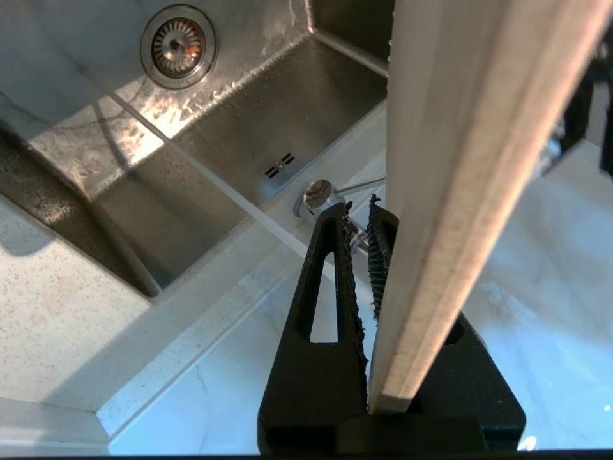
Question: nearer the camera? the spot at (515, 335) or the spot at (234, 70)
Answer: the spot at (515, 335)

Question: How far is the spot at (140, 239) from where the picture was taken? I need it in centimetres.
Answer: roughly 58.0 cm

Question: How far off is the spot at (113, 30) from whoever took this picture? I need it in centimetres.
Answer: roughly 49.7 cm

Question: How far is the spot at (557, 385) from where the picture was taken? I need it in centimetres.
Answer: roughly 51.4 cm

Question: Is the spot at (311, 115) less than 100 cm from the camera? Answer yes or no.
Answer: yes

Question: Let me know the depth of the spot at (191, 305). I need it in centimetres.
Answer: roughly 57.8 cm

Question: In three-dimensional space, how far apart are the spot at (311, 115) and the spot at (515, 335)? I need it in centimetres.
Answer: roughly 44.1 cm

Question: Tell me how far it is between the spot at (191, 305) and the spot at (140, 239). I need it in centimetres.
Answer: roughly 11.6 cm

